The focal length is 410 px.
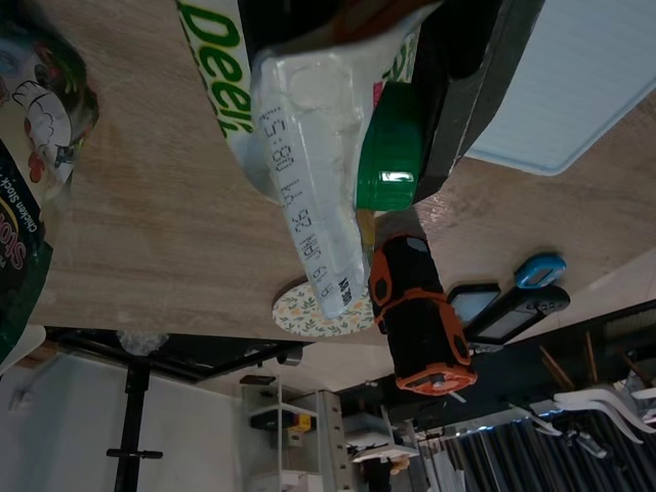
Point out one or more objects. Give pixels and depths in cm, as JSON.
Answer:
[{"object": "green cap", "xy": [387, 161], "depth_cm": 7.4}]

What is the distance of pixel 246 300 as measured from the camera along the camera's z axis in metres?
0.54

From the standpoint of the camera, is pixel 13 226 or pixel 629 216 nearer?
pixel 13 226

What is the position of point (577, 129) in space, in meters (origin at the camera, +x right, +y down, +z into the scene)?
(0.214, -0.106, 0.346)

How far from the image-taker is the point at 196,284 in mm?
493

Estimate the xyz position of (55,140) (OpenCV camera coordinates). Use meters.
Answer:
(-0.174, -0.072, 0.257)

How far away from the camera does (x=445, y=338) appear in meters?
0.39

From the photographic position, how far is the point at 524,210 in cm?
44.3

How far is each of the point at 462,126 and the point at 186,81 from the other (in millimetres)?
259

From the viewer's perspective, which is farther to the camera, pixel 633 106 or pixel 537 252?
pixel 537 252

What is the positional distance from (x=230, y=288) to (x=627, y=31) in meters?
0.45

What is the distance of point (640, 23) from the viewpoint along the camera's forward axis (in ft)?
0.90

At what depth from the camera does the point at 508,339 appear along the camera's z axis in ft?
2.32

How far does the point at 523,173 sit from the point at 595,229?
173 mm

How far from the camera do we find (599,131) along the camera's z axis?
35.1 cm

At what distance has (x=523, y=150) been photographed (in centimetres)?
35.7

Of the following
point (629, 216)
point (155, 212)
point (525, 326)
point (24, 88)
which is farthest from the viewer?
point (525, 326)

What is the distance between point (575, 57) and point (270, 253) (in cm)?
32.8
